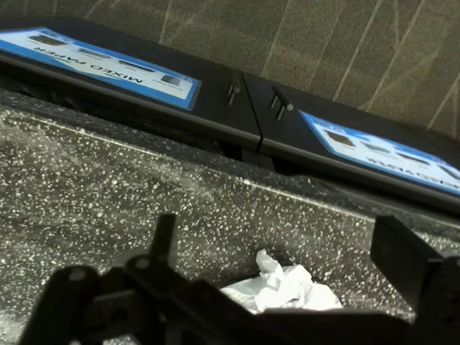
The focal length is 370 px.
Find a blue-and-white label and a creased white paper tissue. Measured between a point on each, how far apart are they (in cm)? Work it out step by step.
Blue-and-white label: at (37, 43), depth ≈ 51.6 cm
Creased white paper tissue: at (283, 288), depth ≈ 27.1 cm
Gap in the image plane ≈ 40.0 cm
Depth gap = 51.6 - 27.1 = 24.5 cm
Straight-line distance = √(gap in the image plane² + depth gap²) = √(40.0² + 24.5²) = 46.9 cm
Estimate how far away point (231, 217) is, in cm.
28.4
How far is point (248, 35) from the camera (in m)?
1.010
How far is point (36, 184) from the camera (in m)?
0.280
